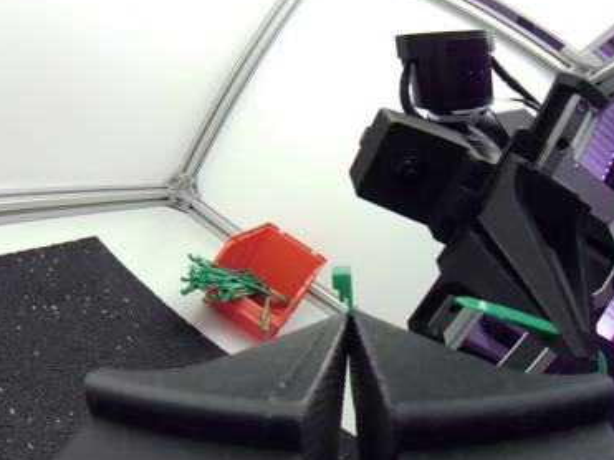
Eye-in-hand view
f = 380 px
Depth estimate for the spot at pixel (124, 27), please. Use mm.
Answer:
500 mm.
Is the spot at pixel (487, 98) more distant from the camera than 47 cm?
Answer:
No.
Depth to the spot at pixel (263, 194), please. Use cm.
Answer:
88.6 cm.
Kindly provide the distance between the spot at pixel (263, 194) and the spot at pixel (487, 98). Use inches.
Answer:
27.8 in.
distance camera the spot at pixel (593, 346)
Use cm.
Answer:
8.9 cm.
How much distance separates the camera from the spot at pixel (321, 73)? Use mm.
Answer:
812 mm.
